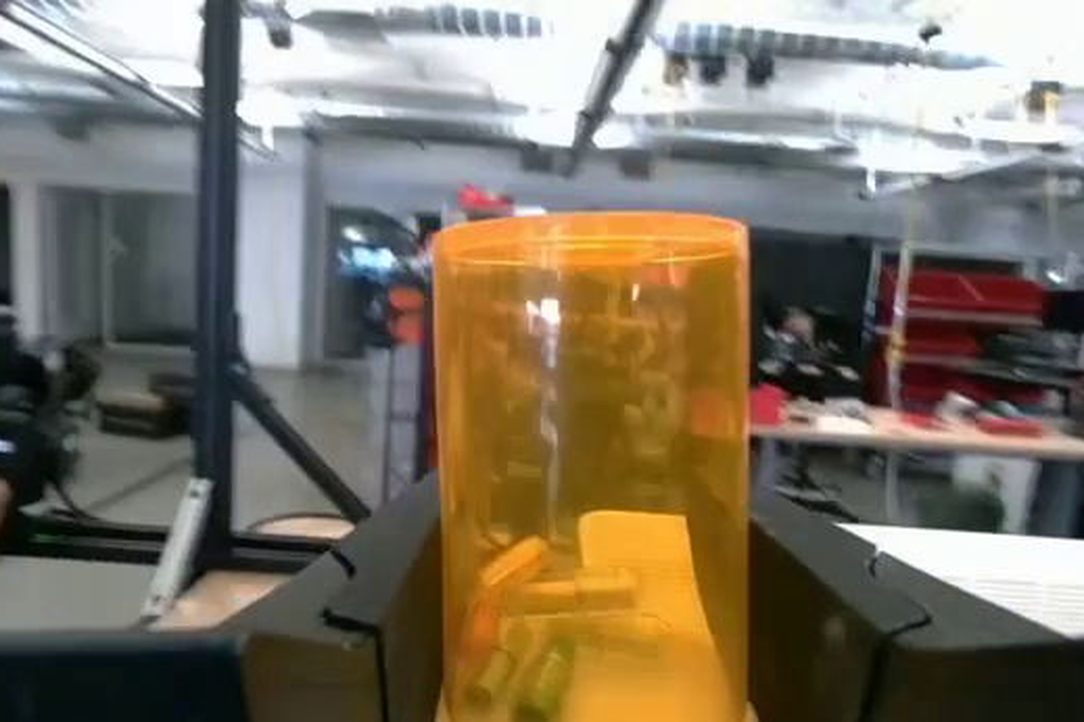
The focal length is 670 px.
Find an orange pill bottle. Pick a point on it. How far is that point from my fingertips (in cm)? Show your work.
Where the fingertips would meet: at (576, 492), depth ≈ 10.9 cm
Orange pill bottle: at (592, 460), depth ≈ 7.6 cm
Ahead = object depth − fingertip depth = 7.6 − 10.9 = -3.3 cm
Right of the fingertips ≈ -0.1 cm
Down from the fingertips ≈ -0.9 cm
Straight-line distance = √(ahead² + right² + down²) = √((-3.3)² + (-0.1)² + (-0.9)²) = 3.4 cm
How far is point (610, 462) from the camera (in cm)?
7.6
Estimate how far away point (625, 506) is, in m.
0.076
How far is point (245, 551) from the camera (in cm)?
80.2
